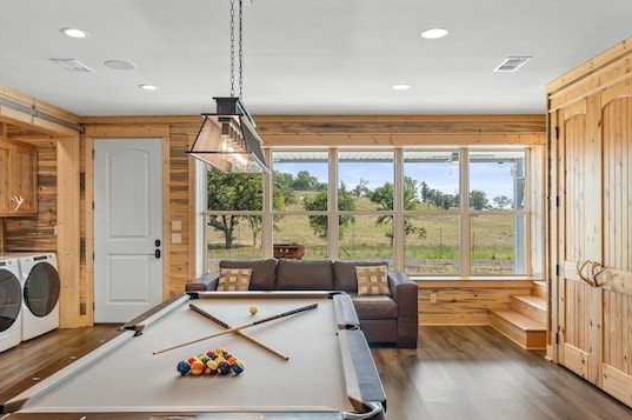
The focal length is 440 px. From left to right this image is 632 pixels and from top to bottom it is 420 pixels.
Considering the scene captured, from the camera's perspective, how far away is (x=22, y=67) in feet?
12.1

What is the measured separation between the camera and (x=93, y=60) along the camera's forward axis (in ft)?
11.6

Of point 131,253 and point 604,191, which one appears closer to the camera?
point 604,191

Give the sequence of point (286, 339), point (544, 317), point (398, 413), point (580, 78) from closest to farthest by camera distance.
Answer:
point (286, 339), point (398, 413), point (580, 78), point (544, 317)

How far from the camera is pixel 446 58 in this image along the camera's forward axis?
345cm

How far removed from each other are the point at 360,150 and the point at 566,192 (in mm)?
2577

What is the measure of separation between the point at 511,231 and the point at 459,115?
5.50 ft

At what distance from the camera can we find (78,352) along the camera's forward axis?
76.0 inches

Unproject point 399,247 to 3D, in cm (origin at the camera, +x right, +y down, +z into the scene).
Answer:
(109, 49, 576)

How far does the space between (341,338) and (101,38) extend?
257 centimetres

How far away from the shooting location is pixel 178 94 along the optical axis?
4594mm

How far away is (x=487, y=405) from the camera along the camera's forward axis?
313cm

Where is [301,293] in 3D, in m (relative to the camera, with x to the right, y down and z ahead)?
(-0.11, 0.68, 3.61)

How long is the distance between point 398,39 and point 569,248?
241 centimetres

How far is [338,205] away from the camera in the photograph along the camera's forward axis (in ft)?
19.2

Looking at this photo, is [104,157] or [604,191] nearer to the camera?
[604,191]

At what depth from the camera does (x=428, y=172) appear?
584 cm

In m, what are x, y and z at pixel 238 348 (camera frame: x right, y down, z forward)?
(-0.37, 0.66, 2.13)

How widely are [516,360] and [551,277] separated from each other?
0.84 metres

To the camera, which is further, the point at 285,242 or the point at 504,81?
the point at 285,242

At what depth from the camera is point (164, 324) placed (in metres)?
2.65

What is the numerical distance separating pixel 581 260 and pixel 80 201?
5.52 metres

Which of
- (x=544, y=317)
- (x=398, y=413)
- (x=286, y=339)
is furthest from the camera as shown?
(x=544, y=317)
